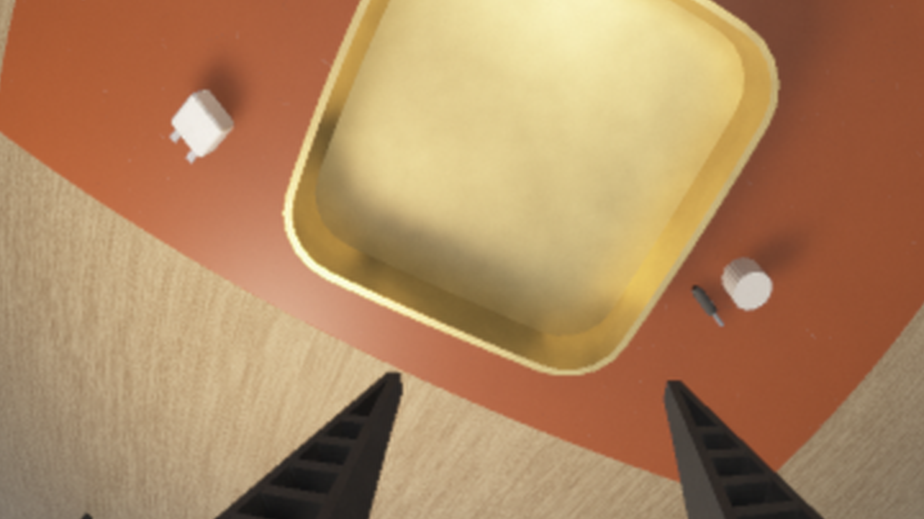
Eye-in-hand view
In the photo, the plug at (707, 304) is found to the right of the gripper.
From the hand camera's perspective, the charger at (201, 124) is offset from the gripper centerline by 1.2 inches up.
Relative to where the jaws point in the wrist view, the bin at (524, 132) is 0.4 inches up.
From the hand's current position, the cap at (745, 283) is to the right.
The charger at (201, 124) has a depth from the camera of 13.4 inches.
